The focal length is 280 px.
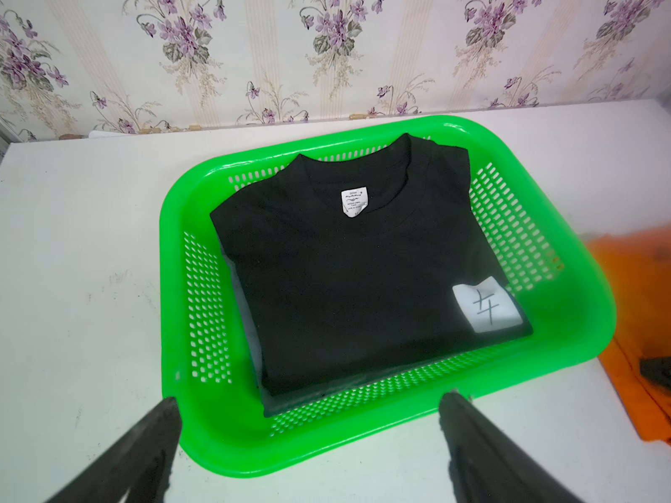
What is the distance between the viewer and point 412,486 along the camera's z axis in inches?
10.42

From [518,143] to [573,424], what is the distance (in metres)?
0.375

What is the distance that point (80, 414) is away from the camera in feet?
0.846

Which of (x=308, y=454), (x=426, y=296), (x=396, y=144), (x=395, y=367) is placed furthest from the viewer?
(x=396, y=144)

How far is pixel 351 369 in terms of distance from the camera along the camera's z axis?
256mm

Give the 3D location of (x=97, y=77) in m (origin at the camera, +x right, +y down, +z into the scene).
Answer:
(-0.338, -0.231, 0.371)

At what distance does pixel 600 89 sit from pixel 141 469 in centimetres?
80.9

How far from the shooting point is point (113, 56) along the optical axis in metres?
0.356

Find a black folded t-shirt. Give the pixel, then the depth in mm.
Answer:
[352,282], 296 mm

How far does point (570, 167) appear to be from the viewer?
0.463 m

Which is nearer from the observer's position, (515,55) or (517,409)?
(517,409)

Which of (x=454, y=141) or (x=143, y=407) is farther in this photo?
(x=454, y=141)

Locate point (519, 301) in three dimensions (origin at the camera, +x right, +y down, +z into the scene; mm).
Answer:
(196, 50, 320)

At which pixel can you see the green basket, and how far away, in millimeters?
(570, 304), 272 millimeters

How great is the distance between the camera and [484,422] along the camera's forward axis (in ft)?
0.274

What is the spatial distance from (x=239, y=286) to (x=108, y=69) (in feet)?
1.150

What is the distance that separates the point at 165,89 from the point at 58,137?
0.205 metres

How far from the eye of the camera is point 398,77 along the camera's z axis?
463 millimetres

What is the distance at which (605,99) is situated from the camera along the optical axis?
1.921 ft
